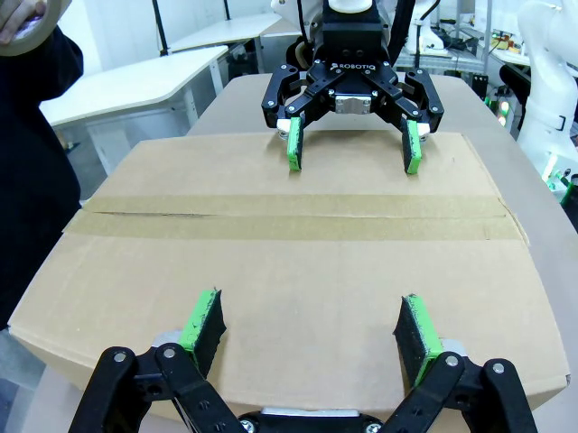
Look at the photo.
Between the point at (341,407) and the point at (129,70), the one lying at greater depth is the point at (129,70).
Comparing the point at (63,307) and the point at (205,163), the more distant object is the point at (205,163).
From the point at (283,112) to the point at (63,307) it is two hundred twenty-five millimetres.
